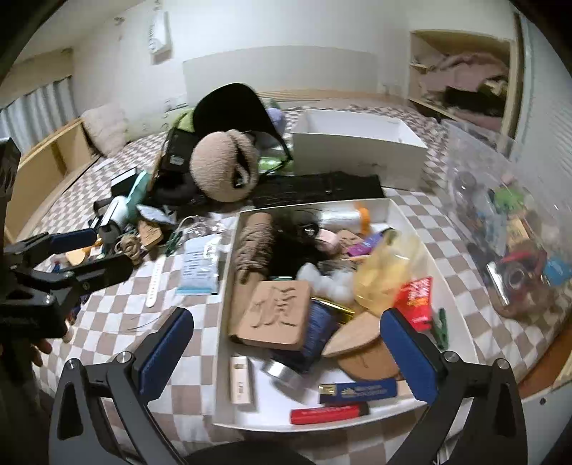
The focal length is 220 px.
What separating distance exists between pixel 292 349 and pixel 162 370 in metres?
0.135

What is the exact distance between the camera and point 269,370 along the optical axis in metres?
0.185

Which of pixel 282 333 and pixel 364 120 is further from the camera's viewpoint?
pixel 364 120

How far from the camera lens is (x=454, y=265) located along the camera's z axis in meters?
0.294

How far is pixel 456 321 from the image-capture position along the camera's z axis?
191 millimetres

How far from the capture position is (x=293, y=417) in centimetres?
16.7

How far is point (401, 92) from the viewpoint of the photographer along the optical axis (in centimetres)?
107.0

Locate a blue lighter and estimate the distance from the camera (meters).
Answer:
(358, 389), 0.175 meters

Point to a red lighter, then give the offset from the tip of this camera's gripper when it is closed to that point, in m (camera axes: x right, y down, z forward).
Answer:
(329, 412), offset (0.039, 0.125, 0.038)

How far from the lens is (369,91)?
107.8cm

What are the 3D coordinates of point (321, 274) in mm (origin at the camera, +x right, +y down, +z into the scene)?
(43, 36, 280)

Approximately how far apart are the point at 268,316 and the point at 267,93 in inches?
50.48

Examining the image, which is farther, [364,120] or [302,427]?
[364,120]

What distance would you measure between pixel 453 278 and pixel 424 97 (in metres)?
1.322

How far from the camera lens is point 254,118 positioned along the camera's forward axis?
1.340 feet

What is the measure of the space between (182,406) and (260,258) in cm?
21.4

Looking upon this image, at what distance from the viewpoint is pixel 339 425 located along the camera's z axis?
138mm

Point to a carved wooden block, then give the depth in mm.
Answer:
(274, 313), 207 mm

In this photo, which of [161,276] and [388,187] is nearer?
[161,276]

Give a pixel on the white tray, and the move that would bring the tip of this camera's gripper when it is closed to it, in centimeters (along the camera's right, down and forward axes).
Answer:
(400,218), offset (18.5, -8.2, 19.9)

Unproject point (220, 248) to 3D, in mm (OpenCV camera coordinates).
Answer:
(-114, 4, 362)
